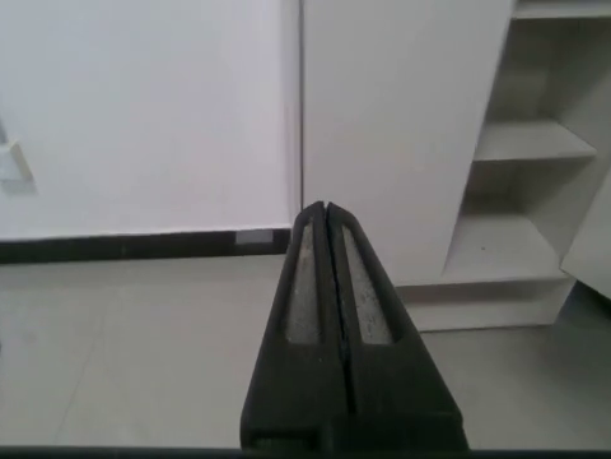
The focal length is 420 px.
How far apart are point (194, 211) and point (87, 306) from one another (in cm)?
32.6

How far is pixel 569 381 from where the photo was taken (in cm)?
83.3

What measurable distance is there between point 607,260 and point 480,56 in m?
0.459

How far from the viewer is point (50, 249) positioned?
98.6 centimetres

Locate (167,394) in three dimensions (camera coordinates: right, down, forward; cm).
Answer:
(-26.7, 31.7, 77.7)

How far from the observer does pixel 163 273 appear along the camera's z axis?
99.2cm

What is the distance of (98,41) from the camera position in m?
0.772

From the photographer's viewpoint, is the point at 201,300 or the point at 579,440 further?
the point at 201,300

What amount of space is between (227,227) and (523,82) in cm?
73.0

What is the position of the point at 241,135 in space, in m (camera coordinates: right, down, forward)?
(-0.142, -0.203, 0.893)

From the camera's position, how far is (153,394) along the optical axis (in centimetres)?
77.6

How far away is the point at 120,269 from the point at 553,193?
3.256 feet

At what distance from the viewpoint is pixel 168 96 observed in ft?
2.743

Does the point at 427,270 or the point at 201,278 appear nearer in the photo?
the point at 427,270

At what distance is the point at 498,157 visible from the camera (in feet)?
2.425

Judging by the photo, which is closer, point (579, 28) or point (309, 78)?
point (309, 78)

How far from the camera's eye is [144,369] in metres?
0.815
